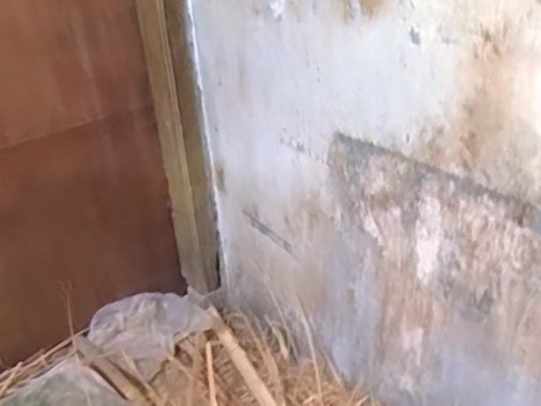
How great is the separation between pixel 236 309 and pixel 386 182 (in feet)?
2.210

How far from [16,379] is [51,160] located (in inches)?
18.30

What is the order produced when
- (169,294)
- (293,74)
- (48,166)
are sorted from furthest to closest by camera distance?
(169,294) > (48,166) > (293,74)

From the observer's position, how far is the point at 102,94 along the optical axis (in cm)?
113.7

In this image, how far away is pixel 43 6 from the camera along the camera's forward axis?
39.14 inches

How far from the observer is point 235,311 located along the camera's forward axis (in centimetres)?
133.3

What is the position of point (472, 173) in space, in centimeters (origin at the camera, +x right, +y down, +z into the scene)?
(23.1, -3.4, 64.6)

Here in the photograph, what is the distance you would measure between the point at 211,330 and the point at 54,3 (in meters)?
0.722

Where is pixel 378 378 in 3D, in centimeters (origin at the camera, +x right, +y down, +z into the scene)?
(18.1, 29.4, 95.1)

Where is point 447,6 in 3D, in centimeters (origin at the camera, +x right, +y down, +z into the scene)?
(18.6, -20.7, 59.7)

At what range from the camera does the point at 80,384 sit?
1069 millimetres

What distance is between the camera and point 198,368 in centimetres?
114.7

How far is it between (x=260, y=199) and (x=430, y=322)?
40.9 cm

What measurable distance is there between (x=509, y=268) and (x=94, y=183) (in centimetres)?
82.8

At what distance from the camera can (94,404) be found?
3.334ft

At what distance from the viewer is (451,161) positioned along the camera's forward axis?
0.665 meters

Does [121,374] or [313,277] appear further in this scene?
[121,374]

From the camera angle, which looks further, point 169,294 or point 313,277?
point 169,294

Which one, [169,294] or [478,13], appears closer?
[478,13]

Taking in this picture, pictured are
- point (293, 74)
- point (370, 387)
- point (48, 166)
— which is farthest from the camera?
point (48, 166)

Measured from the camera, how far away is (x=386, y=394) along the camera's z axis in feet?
3.119

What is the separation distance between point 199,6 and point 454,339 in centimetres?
69.7

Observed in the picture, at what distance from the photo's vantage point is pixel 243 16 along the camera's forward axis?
910mm
